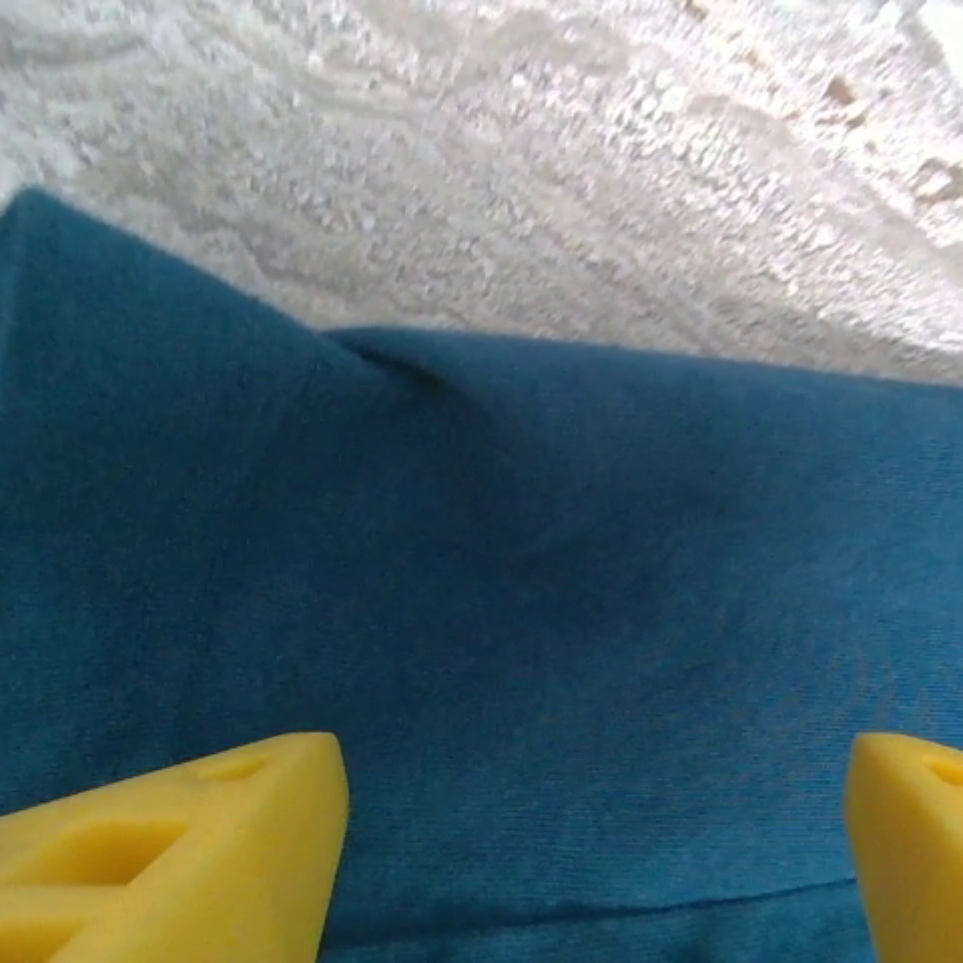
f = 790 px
What advance is still needed to bring the fingertips level with the blue cloth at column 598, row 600? Round it. Answer: 1in
